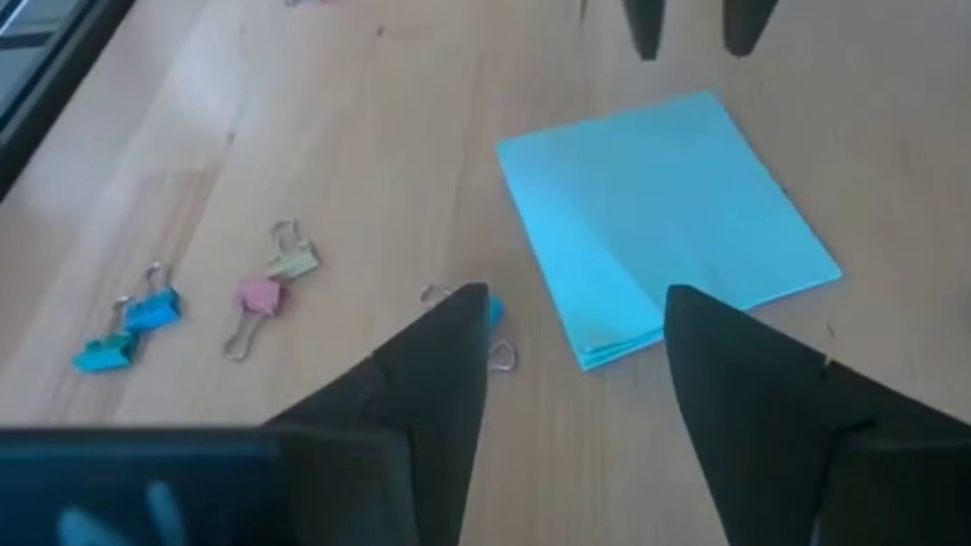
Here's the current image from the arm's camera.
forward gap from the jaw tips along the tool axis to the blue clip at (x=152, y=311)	0.060 m
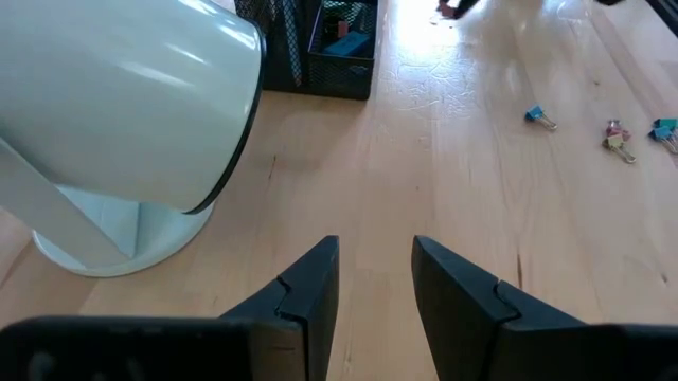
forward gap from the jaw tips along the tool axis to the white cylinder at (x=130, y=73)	0.032 m
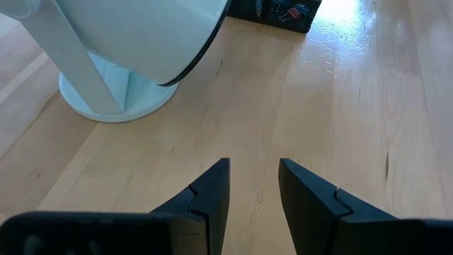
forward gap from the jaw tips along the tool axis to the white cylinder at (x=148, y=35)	0.040 m
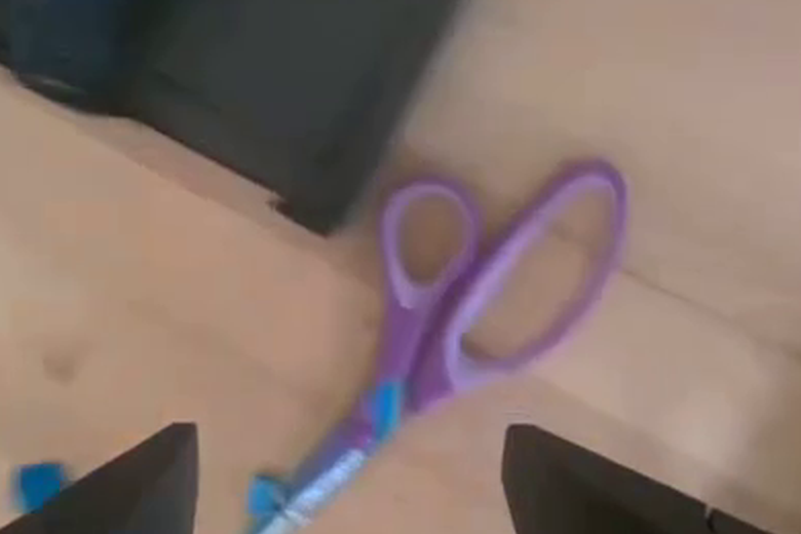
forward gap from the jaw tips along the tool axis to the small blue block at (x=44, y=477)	0.139 m
